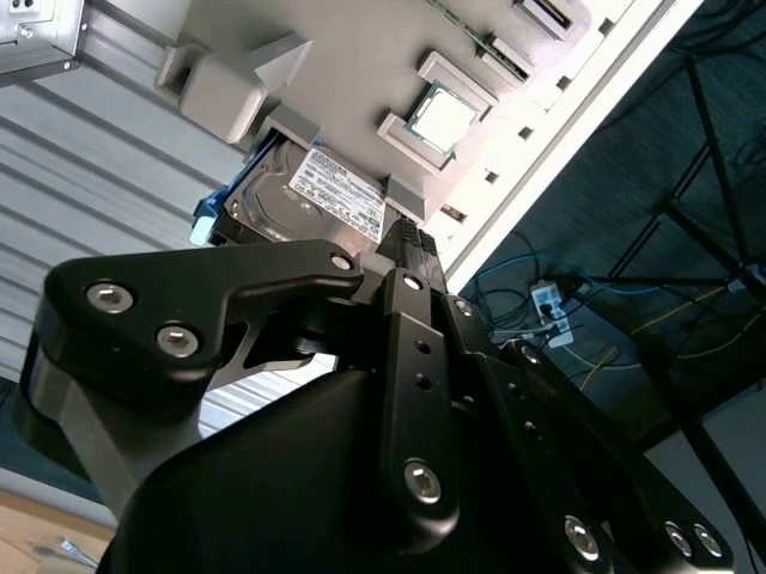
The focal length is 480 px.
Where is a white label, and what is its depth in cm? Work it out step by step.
Position in the image: (320, 179)
Opposite edges: (301, 166), (383, 219)
Apparent size = √((383 - 301)² + (219 - 166)²) = 98 px
Actual size ≈ 6.2 cm
Depth = focal length × actual size / apparent size = 480 × 6.2 / 98 = 30.4 cm
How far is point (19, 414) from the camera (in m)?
0.082
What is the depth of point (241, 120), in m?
0.206
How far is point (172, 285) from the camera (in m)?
0.081
